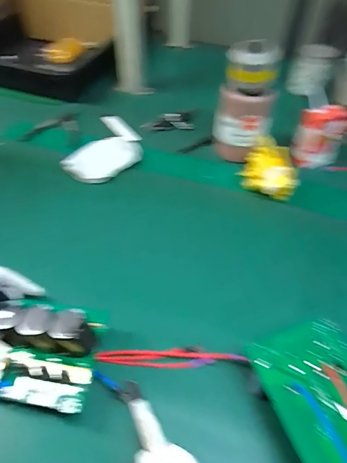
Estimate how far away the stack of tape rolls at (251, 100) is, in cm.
62.5
